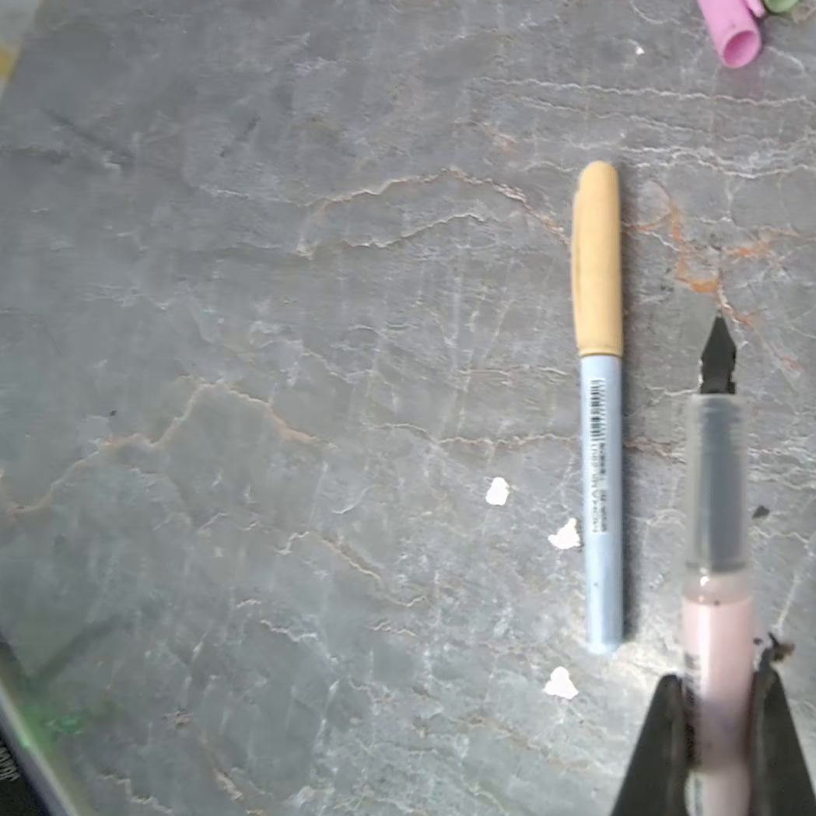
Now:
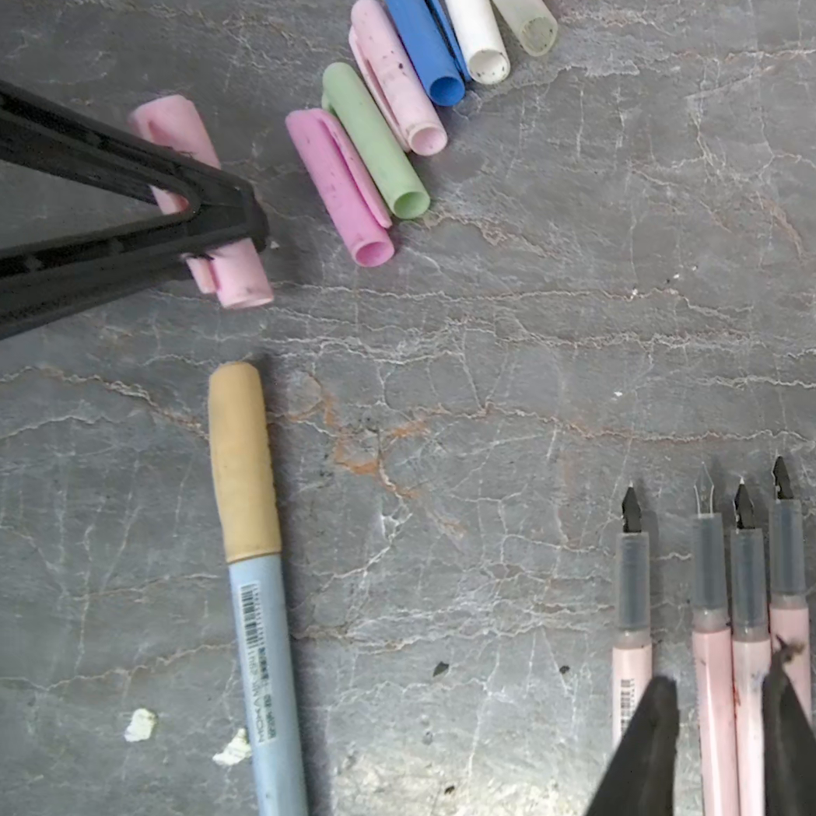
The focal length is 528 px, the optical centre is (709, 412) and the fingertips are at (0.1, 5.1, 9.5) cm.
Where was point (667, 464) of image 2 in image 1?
out of view
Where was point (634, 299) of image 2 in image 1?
out of view
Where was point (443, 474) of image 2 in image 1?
[785, 303]
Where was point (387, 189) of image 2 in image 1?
out of view
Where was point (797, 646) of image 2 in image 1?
out of view
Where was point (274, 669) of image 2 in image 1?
[610, 466]
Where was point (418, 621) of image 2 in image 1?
[742, 456]
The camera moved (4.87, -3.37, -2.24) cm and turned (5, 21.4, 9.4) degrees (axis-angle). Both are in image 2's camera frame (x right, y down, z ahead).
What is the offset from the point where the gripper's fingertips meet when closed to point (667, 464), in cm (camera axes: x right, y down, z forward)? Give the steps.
In image 1: out of view, so can't triangulate
Depth by eye ≈ 17.7 cm
Right of the camera = (x - centre x) · depth / focal length = (667 - 709) · 17.7 / 528 = -1.4 cm
Down from the camera = (y - centre y) · depth / focal length = (464 - 412) · 17.7 / 528 = 1.7 cm
From the fingertips = (right, down, depth) - fingertips = (-1.4, 1.7, 17.7) - (0.1, 5.1, 9.5) = (-1.5, -3.4, 8.2) cm
Would the fingertips close on that exact spot? no
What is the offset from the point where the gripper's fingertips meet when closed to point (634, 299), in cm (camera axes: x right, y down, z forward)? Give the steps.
In image 1: out of view, so can't triangulate
Depth by eye ≈ 18.8 cm
Right of the camera ≈ -2.7 cm
Down from the camera ≈ -3.8 cm
From the fingertips = (right, down, depth) - fingertips = (-2.7, -3.8, 18.8) - (0.1, 5.1, 9.5) = (-2.8, -8.9, 9.3) cm
Would the fingertips close on that exact spot? no
